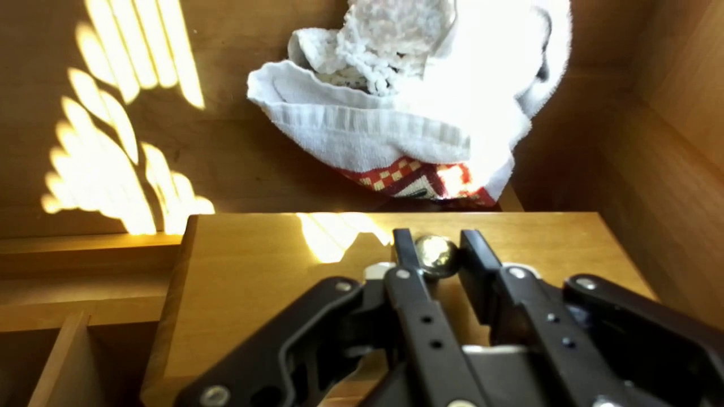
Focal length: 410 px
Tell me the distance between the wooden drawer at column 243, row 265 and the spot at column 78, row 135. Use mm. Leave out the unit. 249
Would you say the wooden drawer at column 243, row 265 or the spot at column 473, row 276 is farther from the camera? wooden drawer at column 243, row 265
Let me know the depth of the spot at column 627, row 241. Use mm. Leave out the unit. 344
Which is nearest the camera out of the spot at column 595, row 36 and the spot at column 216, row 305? spot at column 216, row 305
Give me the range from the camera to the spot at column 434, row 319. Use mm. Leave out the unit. 98
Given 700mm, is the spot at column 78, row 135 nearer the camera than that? yes
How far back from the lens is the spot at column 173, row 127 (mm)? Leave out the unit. 336
